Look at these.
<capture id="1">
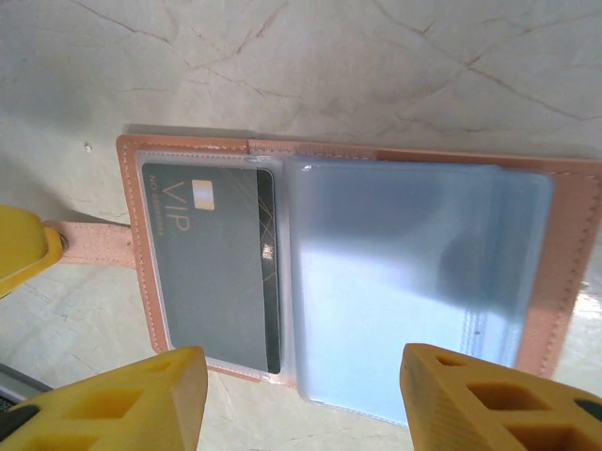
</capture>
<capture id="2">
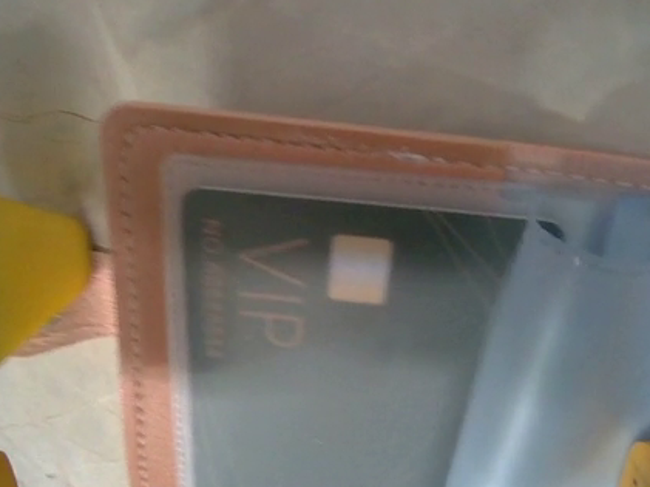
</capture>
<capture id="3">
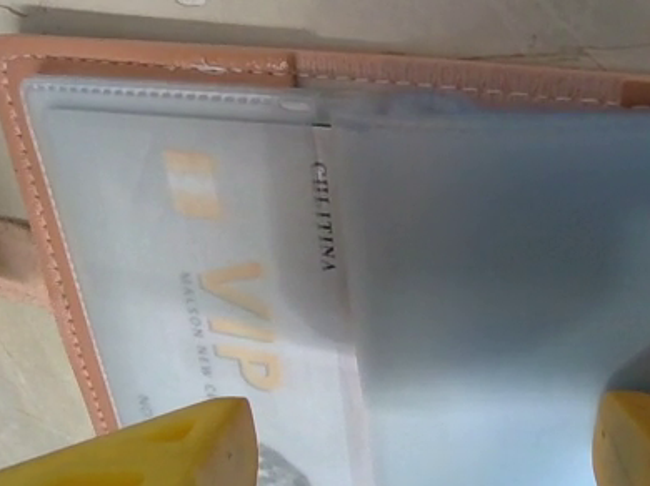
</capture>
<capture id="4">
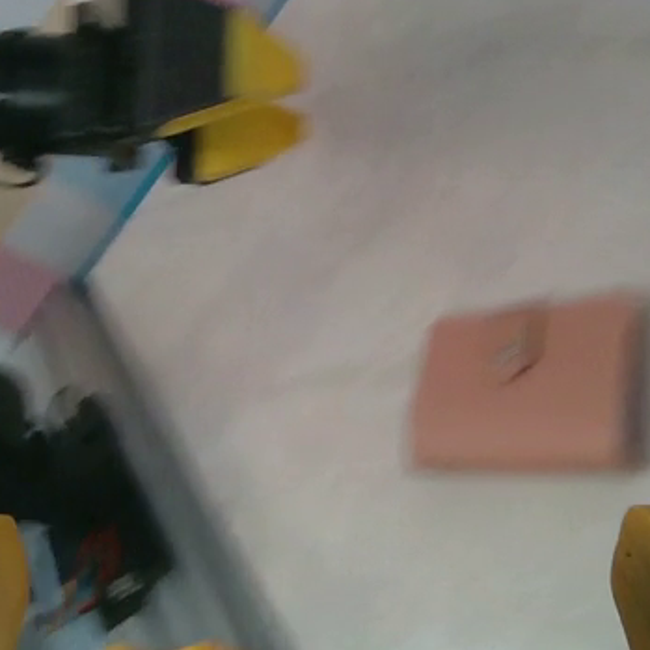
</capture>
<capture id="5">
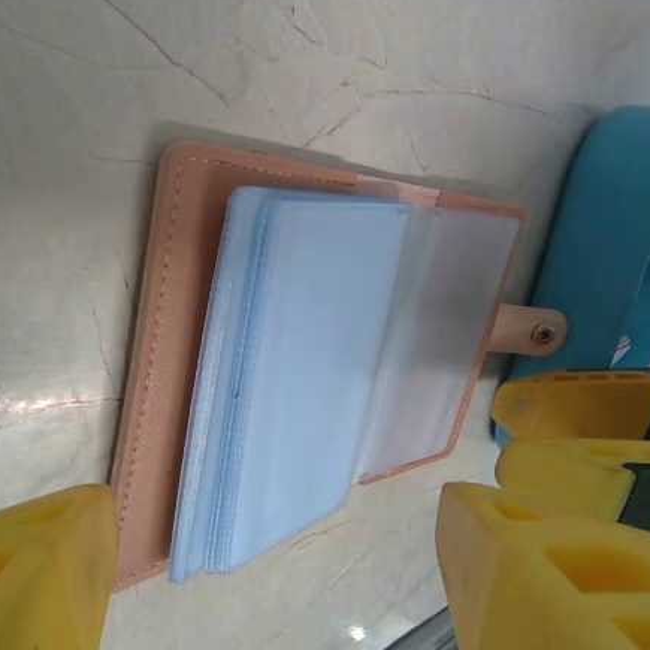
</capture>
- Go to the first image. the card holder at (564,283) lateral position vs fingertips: Right: 0.076 meters
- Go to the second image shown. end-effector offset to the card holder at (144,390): Left: 0.031 meters, up: 0.002 meters, forward: 0.019 meters
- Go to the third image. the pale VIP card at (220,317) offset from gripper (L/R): Left: 0.034 meters
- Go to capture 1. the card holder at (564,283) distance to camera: 0.106 meters
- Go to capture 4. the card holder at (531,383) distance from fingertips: 0.247 meters
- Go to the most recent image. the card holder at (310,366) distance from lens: 0.149 meters
